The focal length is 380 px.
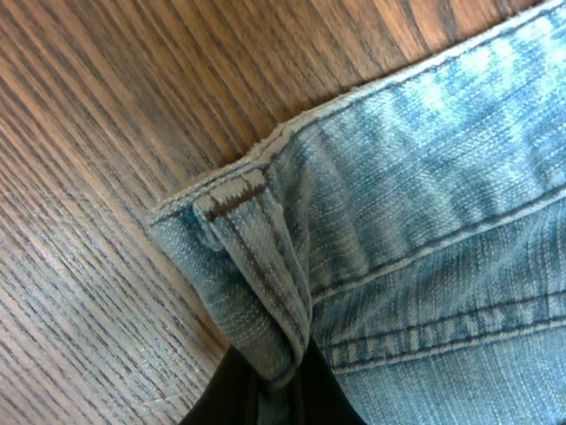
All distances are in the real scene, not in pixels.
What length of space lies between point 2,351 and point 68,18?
8.5 centimetres

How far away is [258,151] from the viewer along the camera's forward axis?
0.089m

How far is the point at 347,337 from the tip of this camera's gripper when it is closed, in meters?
0.018

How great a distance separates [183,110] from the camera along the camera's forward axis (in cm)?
8.9

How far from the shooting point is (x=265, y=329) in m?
0.078

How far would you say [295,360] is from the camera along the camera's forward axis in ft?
0.247

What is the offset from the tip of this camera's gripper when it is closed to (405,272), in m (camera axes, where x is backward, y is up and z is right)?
(-0.001, 0.019, 0.032)

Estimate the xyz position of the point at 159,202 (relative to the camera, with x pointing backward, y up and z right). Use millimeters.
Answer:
(-93, 2, -30)

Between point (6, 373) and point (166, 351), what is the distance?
44 millimetres

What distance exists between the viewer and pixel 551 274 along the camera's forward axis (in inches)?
3.78

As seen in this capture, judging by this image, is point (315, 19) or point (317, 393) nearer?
point (317, 393)

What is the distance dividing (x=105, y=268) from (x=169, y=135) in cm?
3.7

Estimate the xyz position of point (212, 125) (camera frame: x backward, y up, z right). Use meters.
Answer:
(-0.090, 0.020, -0.017)

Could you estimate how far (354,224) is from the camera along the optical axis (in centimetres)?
9.3

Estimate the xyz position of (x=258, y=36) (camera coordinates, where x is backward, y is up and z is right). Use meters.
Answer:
(-0.087, 0.040, -0.006)

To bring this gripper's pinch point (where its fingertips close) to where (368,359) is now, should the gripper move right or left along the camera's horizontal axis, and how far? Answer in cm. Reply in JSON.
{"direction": "right", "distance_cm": 2.4}

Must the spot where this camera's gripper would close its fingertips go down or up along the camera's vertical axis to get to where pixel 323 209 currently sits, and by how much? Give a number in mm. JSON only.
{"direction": "up", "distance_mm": 35}

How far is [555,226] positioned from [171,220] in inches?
3.65

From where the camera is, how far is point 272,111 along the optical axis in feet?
0.295

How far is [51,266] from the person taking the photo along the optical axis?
9.5 cm

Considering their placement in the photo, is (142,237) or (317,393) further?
(142,237)

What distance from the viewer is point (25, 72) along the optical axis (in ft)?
0.285

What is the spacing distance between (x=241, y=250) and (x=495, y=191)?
63 mm

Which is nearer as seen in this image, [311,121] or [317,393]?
[317,393]

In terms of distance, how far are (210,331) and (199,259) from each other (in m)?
0.026
